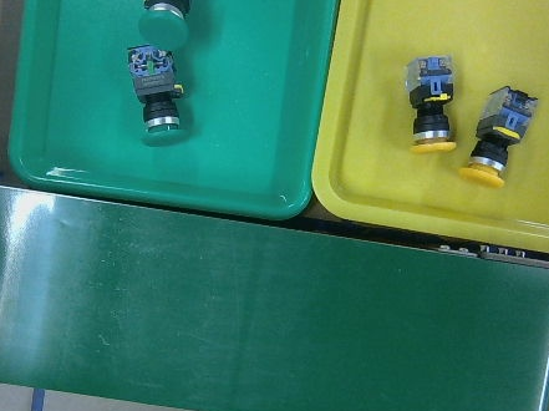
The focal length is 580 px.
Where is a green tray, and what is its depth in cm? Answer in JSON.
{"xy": [253, 62], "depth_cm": 49.9}
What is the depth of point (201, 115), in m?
0.502
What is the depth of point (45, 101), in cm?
49.3
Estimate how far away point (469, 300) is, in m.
0.449
